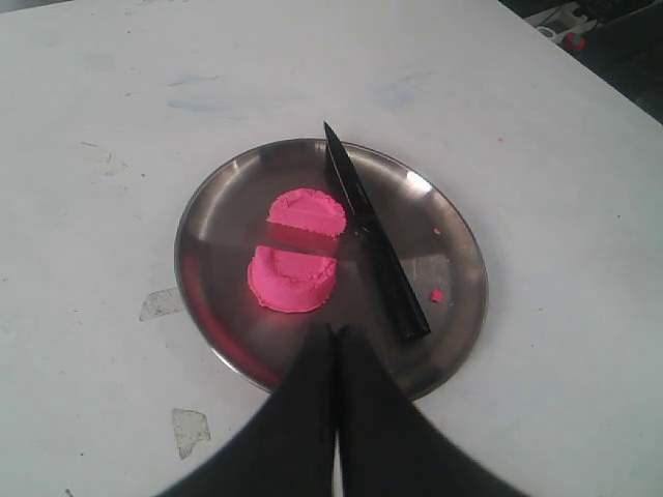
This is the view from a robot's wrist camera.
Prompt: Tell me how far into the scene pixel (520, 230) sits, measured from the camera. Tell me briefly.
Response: Around 0.504 m.

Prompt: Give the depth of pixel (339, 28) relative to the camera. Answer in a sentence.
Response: Pixel (339, 28) sits about 0.699 m away.

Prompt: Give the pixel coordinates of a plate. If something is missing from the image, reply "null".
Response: (456, 300)

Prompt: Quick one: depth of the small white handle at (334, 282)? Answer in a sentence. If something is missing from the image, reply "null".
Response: null

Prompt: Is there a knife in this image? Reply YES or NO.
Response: YES

